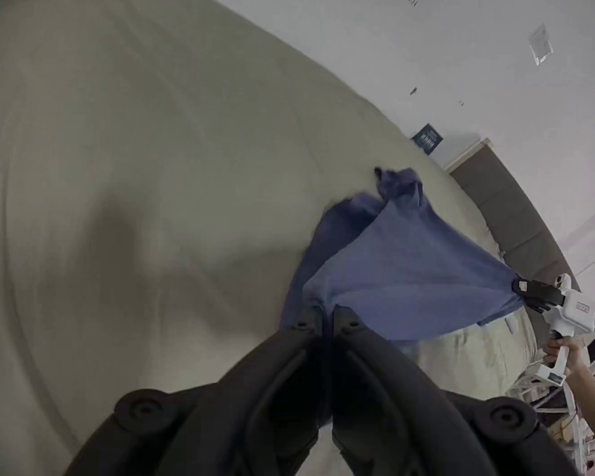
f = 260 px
Question: Give me the depth of the point at column 239, row 103. Answer in cm.
Answer: Estimated at 33.2 cm.

Question: How far is the point at column 220, row 111 from the point at column 361, row 131 (cm)?
Answer: Around 45.1 cm, point to point.

Question: Depth-wise, which is further back, the point at column 143, row 255 or the point at column 361, row 131?
Answer: Looks like the point at column 361, row 131.

